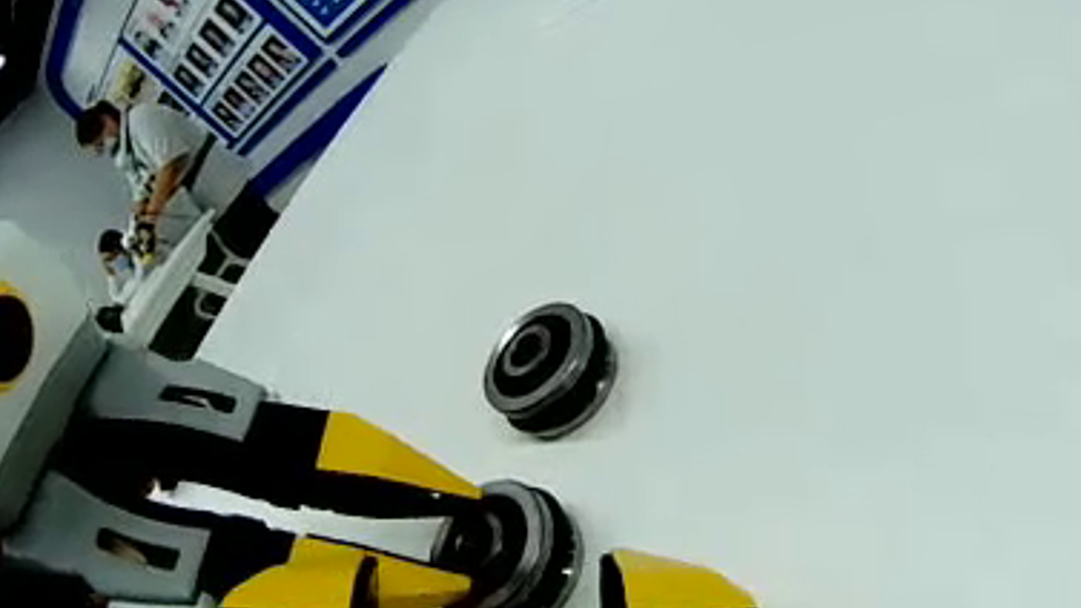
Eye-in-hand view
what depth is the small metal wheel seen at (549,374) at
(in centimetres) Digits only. 18.4
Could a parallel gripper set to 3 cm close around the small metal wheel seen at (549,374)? no
